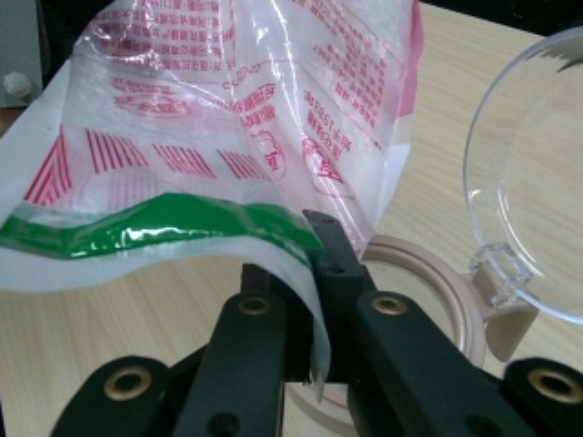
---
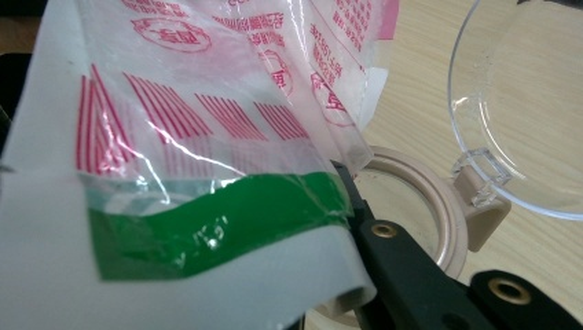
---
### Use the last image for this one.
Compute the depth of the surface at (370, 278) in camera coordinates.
6.6 centimeters

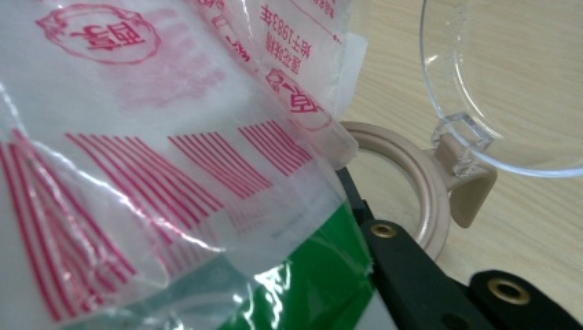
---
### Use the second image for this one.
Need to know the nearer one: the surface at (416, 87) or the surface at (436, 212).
the surface at (436, 212)

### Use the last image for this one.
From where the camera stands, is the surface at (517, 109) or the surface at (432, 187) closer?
the surface at (432, 187)

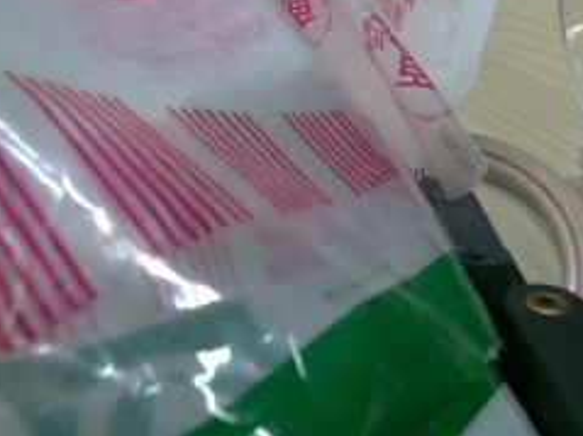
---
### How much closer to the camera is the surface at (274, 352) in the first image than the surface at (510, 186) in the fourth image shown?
5.8 centimeters

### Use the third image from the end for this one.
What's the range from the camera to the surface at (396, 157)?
13.2 centimeters

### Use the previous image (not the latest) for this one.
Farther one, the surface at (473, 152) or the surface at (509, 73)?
the surface at (509, 73)

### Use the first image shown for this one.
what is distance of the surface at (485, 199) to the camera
15.3 centimeters

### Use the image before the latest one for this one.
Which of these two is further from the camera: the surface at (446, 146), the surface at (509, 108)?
the surface at (509, 108)

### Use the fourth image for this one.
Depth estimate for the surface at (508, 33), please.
29.2 centimeters

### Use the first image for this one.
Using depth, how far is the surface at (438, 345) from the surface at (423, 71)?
42.3 centimeters

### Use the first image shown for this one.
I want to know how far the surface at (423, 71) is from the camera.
43.0 centimeters

